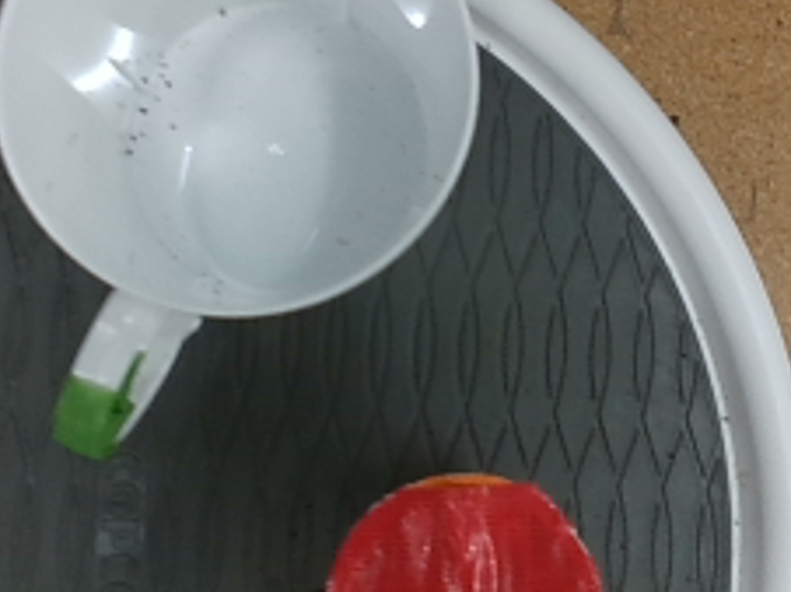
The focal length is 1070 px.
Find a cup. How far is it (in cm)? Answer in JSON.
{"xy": [232, 61], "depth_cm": 23.2}
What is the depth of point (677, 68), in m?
0.434
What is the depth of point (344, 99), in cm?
23.2
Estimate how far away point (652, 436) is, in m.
0.242
